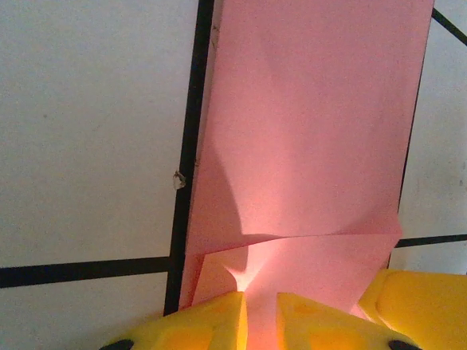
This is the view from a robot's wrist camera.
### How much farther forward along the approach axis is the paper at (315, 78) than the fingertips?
3.4 centimetres.

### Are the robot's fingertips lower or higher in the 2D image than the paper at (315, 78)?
Lower.

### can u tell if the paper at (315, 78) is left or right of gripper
Right.

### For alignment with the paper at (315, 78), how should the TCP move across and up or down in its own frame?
Right by 1.8 centimetres, up by 6.1 centimetres.

